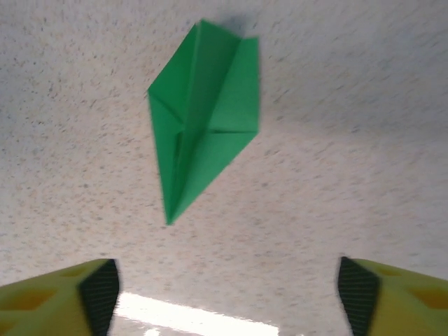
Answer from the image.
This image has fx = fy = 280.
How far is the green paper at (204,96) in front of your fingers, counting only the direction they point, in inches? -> approximately 7.7 inches
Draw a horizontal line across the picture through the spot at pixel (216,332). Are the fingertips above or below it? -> above
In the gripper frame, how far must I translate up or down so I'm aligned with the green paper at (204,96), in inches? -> up: 0.8 inches
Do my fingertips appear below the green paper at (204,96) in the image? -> yes
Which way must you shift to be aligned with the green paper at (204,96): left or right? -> left
